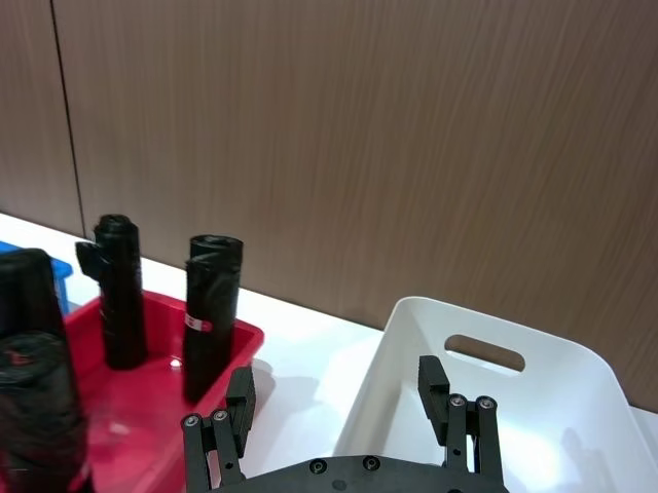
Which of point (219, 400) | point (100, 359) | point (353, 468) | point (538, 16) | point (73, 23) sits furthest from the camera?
point (73, 23)

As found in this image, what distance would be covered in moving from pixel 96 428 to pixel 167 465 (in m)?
0.134

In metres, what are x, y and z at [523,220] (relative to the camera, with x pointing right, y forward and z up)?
(0.217, 0.444, 0.030)

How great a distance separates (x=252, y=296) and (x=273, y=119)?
0.250 metres

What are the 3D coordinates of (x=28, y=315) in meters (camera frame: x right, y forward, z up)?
(-0.213, 0.286, -0.049)

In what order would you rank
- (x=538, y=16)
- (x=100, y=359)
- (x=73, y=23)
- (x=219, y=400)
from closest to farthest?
(x=219, y=400)
(x=538, y=16)
(x=100, y=359)
(x=73, y=23)

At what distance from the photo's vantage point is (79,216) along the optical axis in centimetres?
64.6

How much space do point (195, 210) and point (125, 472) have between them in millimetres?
343

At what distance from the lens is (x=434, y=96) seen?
423 millimetres

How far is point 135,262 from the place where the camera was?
37.8cm

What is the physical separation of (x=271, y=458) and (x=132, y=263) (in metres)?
0.219

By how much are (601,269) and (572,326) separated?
7.7 centimetres

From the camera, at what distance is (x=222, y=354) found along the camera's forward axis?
377mm

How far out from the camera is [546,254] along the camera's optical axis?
1.477 ft

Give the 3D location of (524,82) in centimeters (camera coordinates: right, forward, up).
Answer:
(19.4, 39.3, 16.1)

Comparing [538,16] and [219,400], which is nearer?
[219,400]

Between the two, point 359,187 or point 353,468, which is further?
point 359,187

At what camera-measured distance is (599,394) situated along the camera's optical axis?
1.163 ft

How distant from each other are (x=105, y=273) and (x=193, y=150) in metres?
0.229

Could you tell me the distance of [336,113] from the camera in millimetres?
460

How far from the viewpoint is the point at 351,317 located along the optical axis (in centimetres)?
56.4

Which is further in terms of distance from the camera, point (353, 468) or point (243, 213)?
point (243, 213)

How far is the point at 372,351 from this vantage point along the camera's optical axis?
510mm
